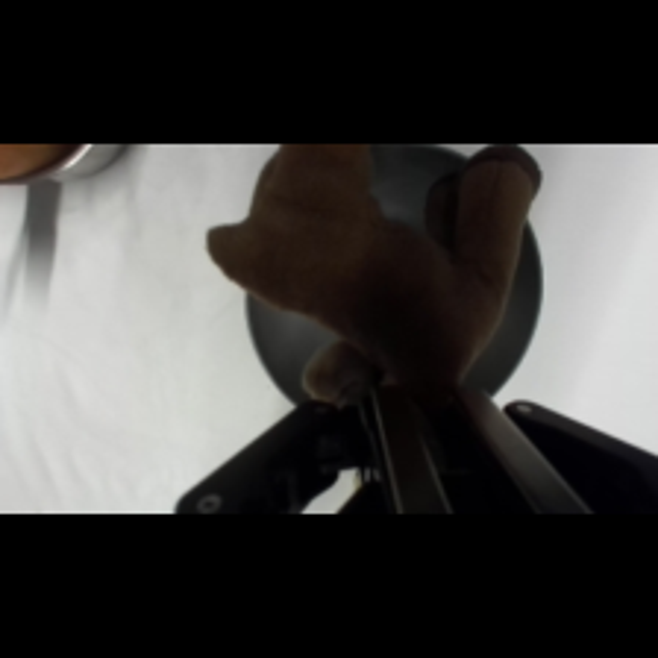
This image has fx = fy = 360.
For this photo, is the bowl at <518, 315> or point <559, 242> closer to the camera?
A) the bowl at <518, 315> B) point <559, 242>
A
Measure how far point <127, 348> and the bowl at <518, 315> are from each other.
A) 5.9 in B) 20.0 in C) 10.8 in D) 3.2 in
C
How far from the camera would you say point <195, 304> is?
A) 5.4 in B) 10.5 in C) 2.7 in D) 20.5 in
B
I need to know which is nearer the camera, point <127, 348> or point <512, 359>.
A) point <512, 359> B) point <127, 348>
A
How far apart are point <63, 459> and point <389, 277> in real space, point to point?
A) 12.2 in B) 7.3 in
A
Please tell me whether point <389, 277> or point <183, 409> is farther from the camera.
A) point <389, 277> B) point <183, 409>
B
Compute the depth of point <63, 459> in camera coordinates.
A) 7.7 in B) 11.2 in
B
